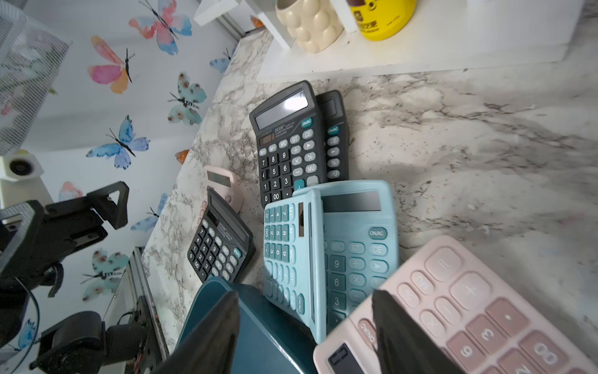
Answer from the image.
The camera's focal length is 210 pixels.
Input: Reading the image from left to right, which do you come to first, the pink calculator at pixel x=476, y=318 or the light-blue plastic calculator at pixel x=293, y=226?
Output: the light-blue plastic calculator
Input: If your gaze crosses the photo side to side and lands on the light-blue plastic calculator at pixel x=293, y=226 earlier than the pink calculator at pixel x=476, y=318, which edge is it heading toward, right or left?
Output: right
Input: If a lamp at the camera lit two equally pale objects, which would get less light, the pink calculator at pixel x=476, y=318 or the black Dexin calculator at pixel x=300, y=121?
Output: the black Dexin calculator
Input: If a depth map placed the light-blue plastic calculator at pixel x=293, y=226 at the distance where the pink calculator at pixel x=476, y=318 really is, would the mapped distance for the light-blue plastic calculator at pixel x=293, y=226 be too low or too high?
Output: too low
Input: Suppose the picture is drawn on a screen starting at its top row. Which shows up first, the pink calculator at pixel x=476, y=318 or the light-blue plastic calculator at pixel x=293, y=226?
Output: the light-blue plastic calculator
Input: Sliding a ruler held flat across the picture from its bottom edge upward, which of the black Dexin calculator at pixel x=300, y=121 or the light-blue plastic calculator at pixel x=293, y=226 does the ruler reach first?
Output: the light-blue plastic calculator
